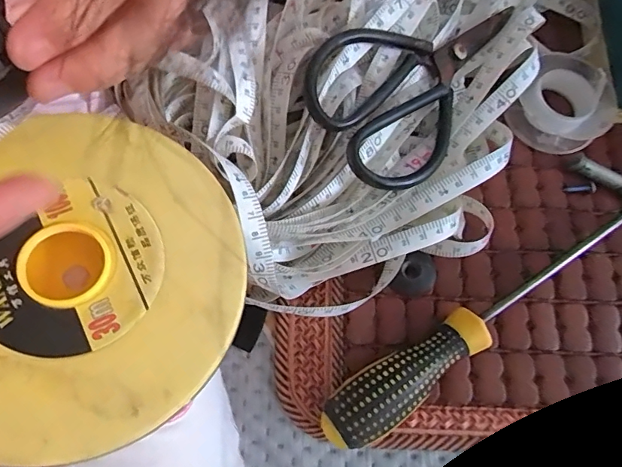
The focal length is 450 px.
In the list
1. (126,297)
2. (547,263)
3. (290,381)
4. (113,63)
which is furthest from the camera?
(547,263)

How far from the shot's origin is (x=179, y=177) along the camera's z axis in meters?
0.212

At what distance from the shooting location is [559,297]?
10.84 inches

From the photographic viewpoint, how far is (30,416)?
0.160 m

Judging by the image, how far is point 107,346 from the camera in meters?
0.176

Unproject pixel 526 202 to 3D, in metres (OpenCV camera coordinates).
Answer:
(0.137, -0.020, 0.298)

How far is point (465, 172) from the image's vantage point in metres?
0.273

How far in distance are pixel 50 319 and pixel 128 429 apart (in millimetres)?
54

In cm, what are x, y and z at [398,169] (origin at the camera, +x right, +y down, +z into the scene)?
(5.2, -3.9, 28.1)

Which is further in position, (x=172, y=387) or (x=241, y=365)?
(x=241, y=365)

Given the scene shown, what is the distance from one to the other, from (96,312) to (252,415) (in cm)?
11.6

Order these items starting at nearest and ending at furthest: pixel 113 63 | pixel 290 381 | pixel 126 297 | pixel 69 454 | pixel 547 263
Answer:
pixel 113 63 → pixel 69 454 → pixel 126 297 → pixel 290 381 → pixel 547 263

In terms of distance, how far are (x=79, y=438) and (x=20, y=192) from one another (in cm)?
9.9

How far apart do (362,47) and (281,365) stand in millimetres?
198

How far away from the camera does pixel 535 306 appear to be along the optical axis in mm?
274

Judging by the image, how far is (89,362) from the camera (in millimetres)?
173

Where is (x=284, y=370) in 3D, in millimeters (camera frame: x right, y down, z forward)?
(-16, 78, 258)

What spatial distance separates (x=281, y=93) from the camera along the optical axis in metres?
0.264

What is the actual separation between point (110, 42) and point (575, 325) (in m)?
0.277

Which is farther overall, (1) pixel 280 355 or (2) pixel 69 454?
(1) pixel 280 355

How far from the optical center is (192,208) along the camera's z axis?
206mm

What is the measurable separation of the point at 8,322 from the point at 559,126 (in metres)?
0.332

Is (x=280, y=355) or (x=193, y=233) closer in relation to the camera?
(x=193, y=233)
